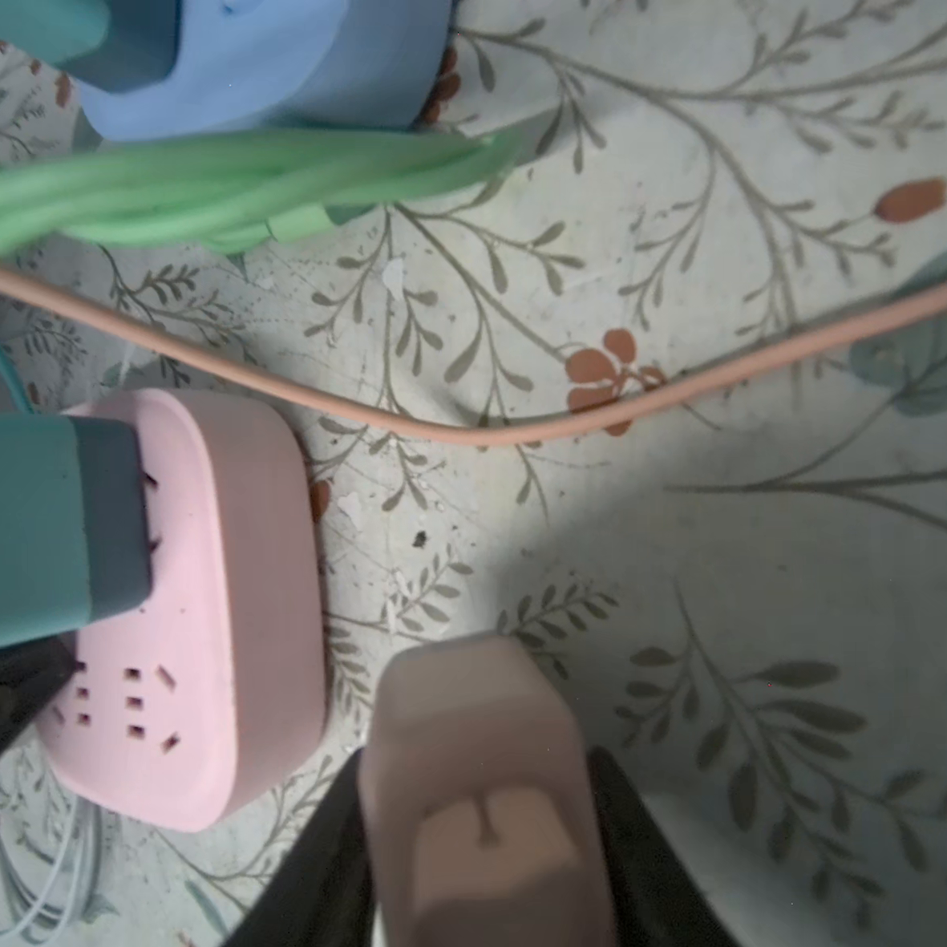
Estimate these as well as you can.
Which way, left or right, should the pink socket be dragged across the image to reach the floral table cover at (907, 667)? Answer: right
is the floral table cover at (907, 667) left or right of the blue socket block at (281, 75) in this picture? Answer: right
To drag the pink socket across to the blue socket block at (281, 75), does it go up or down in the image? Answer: up
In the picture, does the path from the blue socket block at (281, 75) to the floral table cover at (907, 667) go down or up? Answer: down
